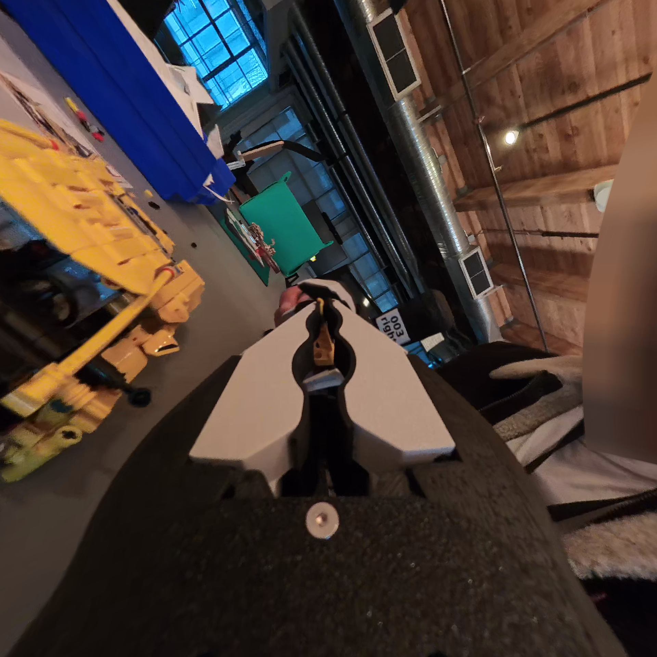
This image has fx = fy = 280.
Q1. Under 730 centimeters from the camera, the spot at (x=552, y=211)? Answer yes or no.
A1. yes

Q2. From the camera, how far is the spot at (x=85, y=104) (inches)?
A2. That's 14.2 inches.

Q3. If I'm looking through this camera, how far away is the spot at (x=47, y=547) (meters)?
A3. The spot at (x=47, y=547) sits about 0.094 meters away.

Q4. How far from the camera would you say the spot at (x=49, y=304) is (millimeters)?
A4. Close to 104 millimeters.

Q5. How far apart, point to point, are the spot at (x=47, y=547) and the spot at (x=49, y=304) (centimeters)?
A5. Just about 8.5 centimeters.

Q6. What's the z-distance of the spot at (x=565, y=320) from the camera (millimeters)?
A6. The camera is 3754 millimeters from the spot at (x=565, y=320).

